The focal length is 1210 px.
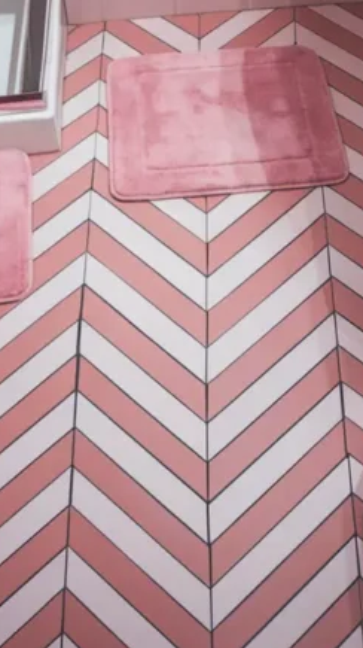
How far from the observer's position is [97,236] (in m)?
2.84

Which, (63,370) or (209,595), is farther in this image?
(63,370)

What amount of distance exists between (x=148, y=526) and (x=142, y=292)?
61cm

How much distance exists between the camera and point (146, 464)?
7.75 ft

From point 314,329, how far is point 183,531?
1.85ft

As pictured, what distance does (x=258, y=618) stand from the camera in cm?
212

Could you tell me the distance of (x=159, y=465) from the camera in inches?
92.9

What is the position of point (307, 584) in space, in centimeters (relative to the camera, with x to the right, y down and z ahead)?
(22, 45, 216)

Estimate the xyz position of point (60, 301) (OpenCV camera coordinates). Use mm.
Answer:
(-267, -51, 2689)

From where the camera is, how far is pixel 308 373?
251cm

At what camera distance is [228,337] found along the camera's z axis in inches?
102

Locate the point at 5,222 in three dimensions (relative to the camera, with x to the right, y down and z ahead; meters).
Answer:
(-0.42, -0.24, 2.87)

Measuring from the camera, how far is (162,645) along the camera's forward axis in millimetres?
2099

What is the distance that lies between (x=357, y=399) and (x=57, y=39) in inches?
55.0

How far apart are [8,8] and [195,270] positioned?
1.05 metres

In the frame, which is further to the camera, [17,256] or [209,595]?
[17,256]

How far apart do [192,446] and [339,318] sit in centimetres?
46

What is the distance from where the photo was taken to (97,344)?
2.59m

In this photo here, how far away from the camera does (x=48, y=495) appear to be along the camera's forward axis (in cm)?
232

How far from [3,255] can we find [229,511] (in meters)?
0.87
